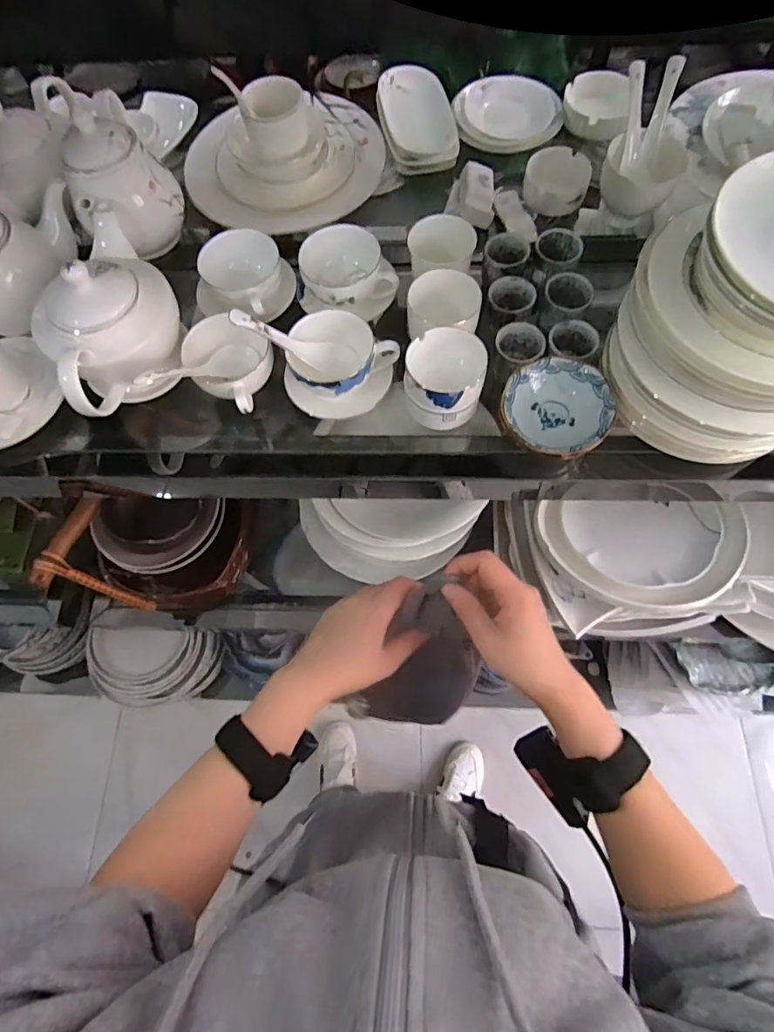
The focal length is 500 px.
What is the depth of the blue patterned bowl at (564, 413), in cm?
47.2
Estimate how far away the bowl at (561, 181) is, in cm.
59.5
